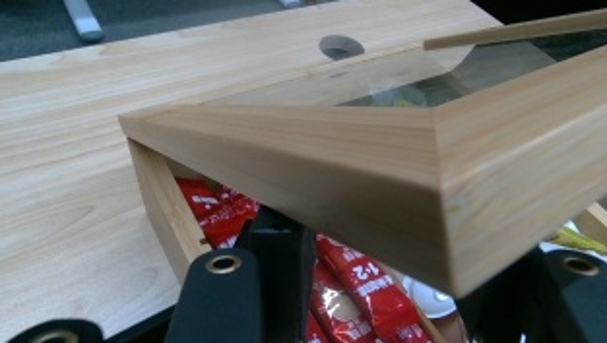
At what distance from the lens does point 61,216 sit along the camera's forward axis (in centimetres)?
27.8

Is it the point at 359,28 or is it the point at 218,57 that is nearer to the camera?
the point at 218,57

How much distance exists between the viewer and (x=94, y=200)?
28.9cm

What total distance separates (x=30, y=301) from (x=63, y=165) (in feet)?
0.322

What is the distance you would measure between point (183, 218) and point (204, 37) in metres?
0.270

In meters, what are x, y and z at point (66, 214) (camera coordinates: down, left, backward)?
(0.027, 0.151, -0.280)

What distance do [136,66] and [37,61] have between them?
77 millimetres

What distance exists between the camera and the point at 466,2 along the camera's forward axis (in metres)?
0.558

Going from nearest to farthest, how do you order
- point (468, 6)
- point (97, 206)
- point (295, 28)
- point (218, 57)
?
point (97, 206) < point (218, 57) < point (295, 28) < point (468, 6)

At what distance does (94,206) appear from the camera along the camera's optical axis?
0.286 metres

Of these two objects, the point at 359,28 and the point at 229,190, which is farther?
the point at 359,28

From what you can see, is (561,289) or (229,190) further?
(229,190)

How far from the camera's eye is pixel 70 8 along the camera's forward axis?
146.0 cm

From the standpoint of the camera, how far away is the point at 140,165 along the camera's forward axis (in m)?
0.230

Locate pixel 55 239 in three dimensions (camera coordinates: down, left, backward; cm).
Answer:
(4.2, 15.1, -26.8)

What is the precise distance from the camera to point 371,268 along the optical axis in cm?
18.8

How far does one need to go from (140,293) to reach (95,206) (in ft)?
0.236

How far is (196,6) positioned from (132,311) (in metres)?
1.624

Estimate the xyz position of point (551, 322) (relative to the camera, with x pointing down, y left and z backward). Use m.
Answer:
(0.024, -0.039, -0.063)

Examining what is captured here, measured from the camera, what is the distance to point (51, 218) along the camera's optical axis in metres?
0.277

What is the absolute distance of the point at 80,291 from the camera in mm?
249

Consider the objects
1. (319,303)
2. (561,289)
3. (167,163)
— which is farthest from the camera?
(167,163)

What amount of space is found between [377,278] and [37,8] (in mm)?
1743
